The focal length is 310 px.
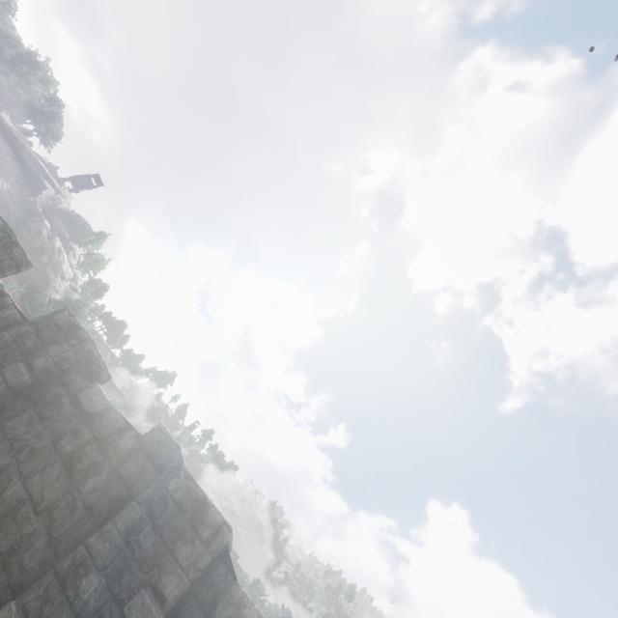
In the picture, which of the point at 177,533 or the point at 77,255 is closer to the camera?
the point at 177,533

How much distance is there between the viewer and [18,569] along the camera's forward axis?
12.7 ft

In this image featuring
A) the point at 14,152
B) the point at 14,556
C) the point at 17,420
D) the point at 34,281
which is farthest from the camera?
the point at 14,152

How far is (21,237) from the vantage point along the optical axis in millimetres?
49656

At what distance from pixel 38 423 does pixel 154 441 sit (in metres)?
1.93

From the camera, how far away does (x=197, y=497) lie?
4398 mm

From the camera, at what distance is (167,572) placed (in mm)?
3799

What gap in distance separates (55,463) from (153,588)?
2505 millimetres

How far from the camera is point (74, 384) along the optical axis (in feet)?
18.6

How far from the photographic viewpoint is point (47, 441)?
4.95 metres

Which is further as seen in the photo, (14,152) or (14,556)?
(14,152)

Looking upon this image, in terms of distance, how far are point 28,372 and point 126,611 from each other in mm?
4036

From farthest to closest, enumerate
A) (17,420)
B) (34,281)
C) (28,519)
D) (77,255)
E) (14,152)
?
(77,255)
(14,152)
(34,281)
(17,420)
(28,519)

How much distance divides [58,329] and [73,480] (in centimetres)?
290

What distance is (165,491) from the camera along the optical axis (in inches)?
173

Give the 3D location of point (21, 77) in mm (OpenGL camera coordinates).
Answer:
(-57960, 46660, -62344)

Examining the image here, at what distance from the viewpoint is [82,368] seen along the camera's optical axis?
6.04m

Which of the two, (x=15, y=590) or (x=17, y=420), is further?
(x=17, y=420)

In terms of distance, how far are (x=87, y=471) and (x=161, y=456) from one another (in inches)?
41.5

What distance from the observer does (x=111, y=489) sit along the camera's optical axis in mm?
4637

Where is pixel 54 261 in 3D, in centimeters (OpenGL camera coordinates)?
(-4254, 799, -5166)

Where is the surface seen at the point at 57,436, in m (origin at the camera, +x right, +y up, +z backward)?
(-4.09, -2.08, -5.02)

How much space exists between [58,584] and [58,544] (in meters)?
0.70
